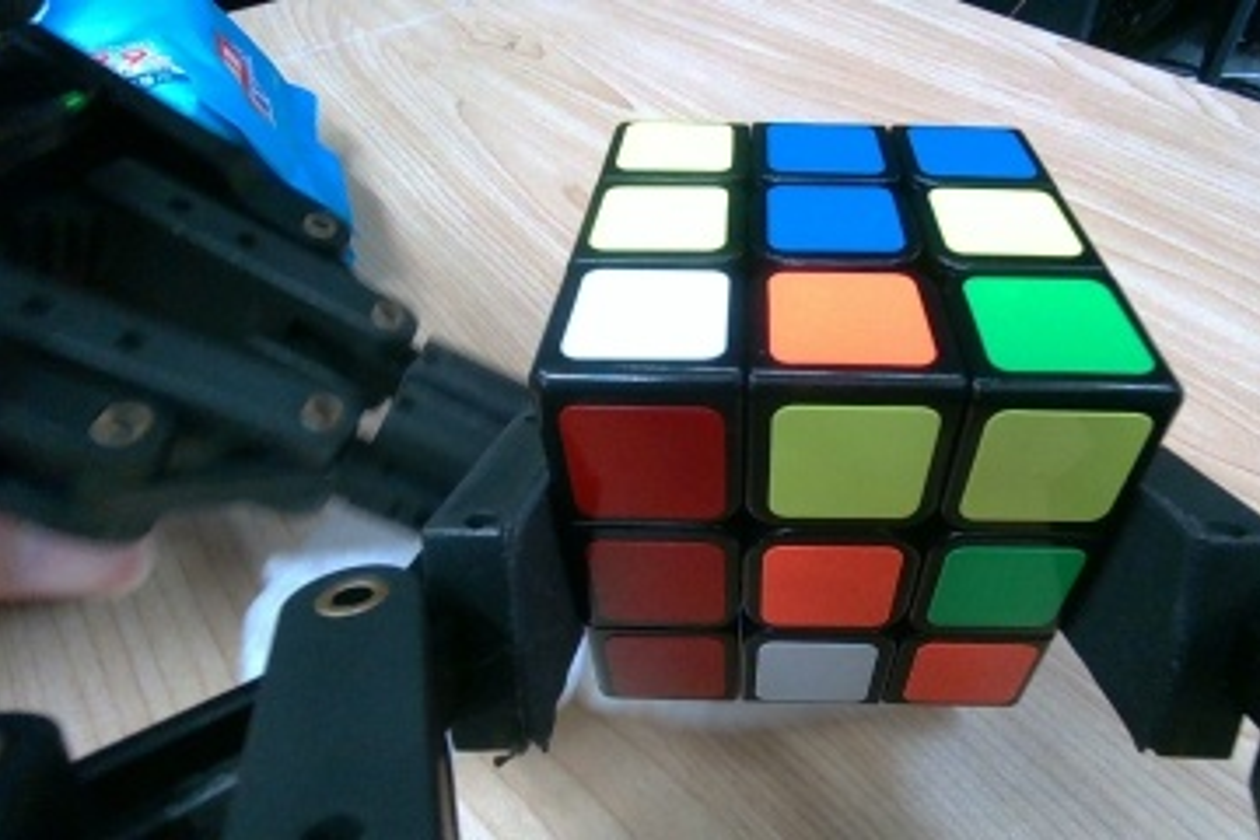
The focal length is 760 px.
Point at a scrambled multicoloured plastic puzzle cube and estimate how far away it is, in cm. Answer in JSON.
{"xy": [859, 393], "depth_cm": 5.9}
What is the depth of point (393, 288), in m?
0.238
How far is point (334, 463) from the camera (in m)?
0.105
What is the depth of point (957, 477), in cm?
6.5
